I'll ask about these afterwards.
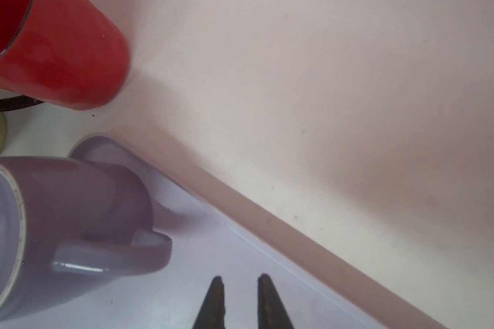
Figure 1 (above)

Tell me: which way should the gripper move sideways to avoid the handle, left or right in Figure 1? Right
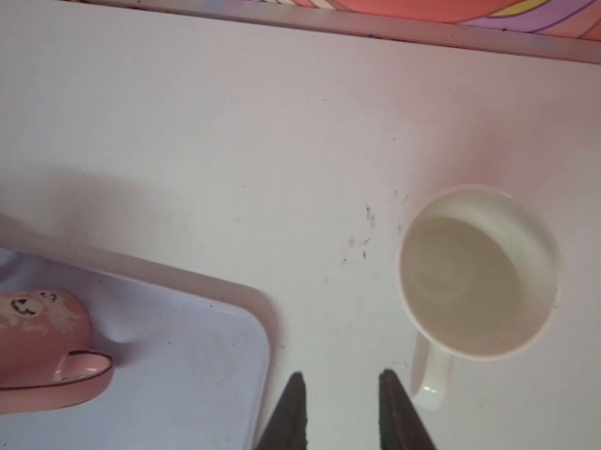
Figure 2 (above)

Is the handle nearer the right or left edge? Right
